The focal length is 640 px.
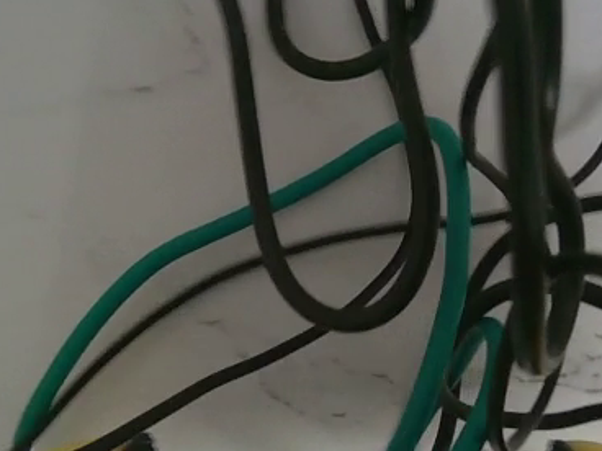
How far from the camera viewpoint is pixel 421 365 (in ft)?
0.348

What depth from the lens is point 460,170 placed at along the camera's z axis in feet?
0.323

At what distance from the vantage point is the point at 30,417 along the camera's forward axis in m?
0.103

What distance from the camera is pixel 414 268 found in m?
0.102

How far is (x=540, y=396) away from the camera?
0.110m

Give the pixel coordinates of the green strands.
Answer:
(432, 373)

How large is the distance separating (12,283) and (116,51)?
0.128 ft

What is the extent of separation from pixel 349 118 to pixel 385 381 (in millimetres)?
45

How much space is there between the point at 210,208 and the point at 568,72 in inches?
2.47

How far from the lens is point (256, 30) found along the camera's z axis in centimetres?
10.0

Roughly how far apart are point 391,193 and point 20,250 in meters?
0.059

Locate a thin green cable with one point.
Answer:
[449,291]

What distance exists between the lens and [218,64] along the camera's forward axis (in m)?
0.100

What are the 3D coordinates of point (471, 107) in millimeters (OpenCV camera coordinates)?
(28, -19, 104)

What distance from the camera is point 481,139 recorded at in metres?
0.104

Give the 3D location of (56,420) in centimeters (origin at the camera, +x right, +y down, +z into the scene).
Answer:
(-4.0, 3.2, 10.4)
